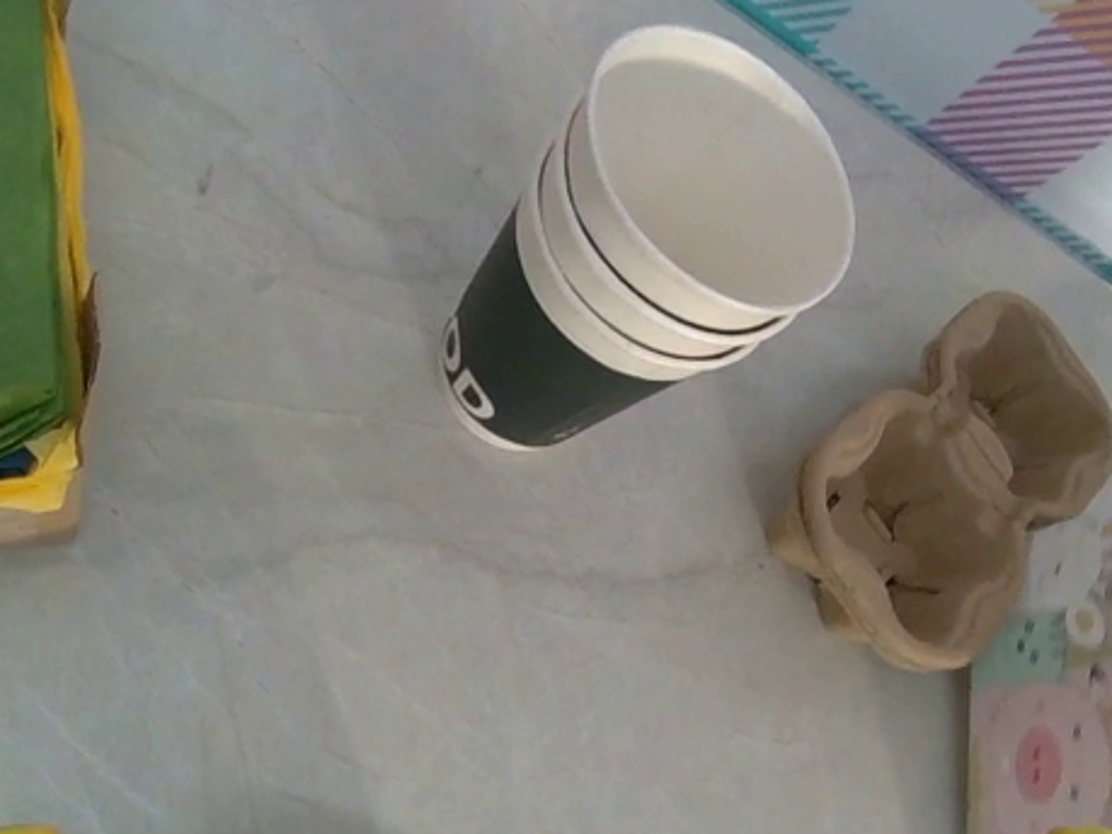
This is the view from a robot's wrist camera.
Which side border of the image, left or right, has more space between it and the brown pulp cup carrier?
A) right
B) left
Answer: B) left
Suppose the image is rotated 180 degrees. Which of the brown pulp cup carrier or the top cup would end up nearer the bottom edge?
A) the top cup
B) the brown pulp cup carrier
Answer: A) the top cup
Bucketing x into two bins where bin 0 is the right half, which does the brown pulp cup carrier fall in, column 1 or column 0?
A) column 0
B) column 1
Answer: A) column 0
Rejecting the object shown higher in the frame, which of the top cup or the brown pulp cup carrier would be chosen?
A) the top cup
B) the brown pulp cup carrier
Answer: B) the brown pulp cup carrier
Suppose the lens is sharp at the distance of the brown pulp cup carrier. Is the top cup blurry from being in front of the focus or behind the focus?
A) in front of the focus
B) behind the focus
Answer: A) in front of the focus
